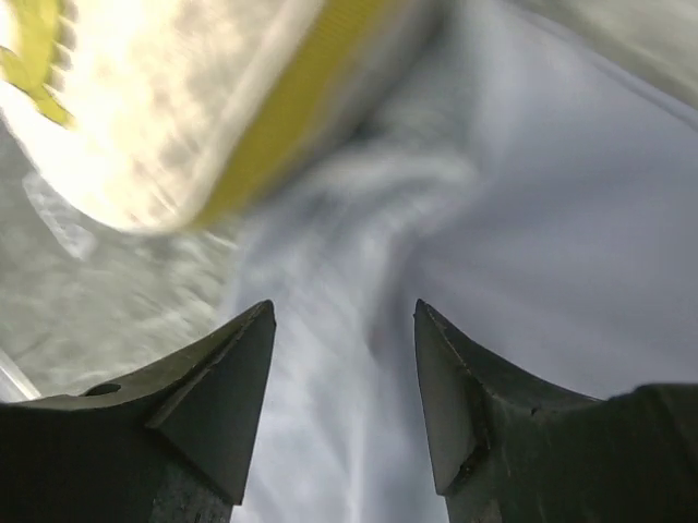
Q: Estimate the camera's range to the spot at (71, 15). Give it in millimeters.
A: approx. 104 mm
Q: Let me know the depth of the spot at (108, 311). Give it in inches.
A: approx. 12.1 in
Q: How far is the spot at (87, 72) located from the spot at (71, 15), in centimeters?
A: approx. 1.3 cm
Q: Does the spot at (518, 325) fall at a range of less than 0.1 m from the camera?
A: nope
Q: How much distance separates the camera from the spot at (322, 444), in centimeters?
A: approx. 26.0 cm
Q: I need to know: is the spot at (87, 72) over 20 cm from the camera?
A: nope
